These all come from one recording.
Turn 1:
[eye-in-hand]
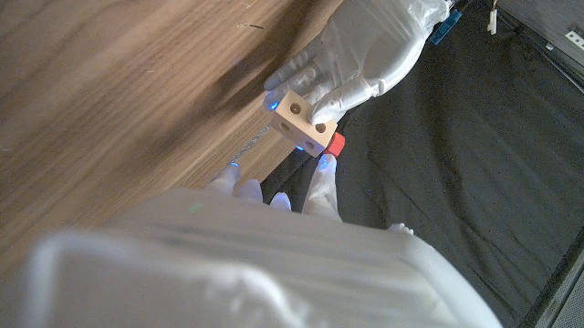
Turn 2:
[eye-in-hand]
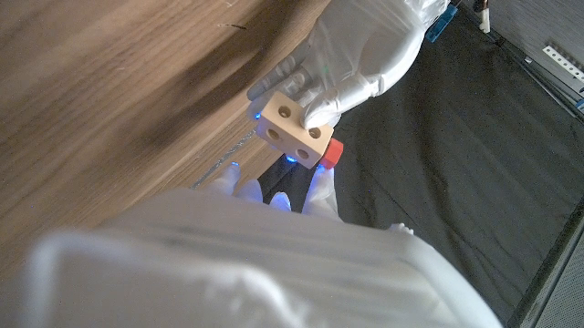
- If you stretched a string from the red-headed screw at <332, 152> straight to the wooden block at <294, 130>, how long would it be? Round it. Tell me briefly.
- Close to 3cm.
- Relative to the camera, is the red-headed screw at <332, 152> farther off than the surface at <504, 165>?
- no
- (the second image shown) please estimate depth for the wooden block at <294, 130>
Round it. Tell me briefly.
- Roughly 15cm.
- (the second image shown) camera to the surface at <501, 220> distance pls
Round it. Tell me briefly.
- The depth is 66cm.
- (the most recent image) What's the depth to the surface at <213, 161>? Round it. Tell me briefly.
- 36cm, roughly.
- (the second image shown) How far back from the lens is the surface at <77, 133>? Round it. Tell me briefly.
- 17cm.
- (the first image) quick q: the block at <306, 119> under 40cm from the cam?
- yes
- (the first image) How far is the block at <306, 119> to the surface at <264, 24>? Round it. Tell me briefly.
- Around 11cm, point to point.
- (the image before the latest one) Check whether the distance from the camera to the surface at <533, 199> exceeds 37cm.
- yes
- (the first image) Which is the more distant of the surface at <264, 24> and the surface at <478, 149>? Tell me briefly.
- The surface at <478, 149> is further.
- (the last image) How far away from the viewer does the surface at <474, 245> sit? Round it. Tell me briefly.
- I'd say 64cm.
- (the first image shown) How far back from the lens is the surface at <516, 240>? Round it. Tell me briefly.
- Estimated at 63cm.
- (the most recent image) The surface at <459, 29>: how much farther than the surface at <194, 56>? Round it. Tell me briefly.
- 65cm farther.
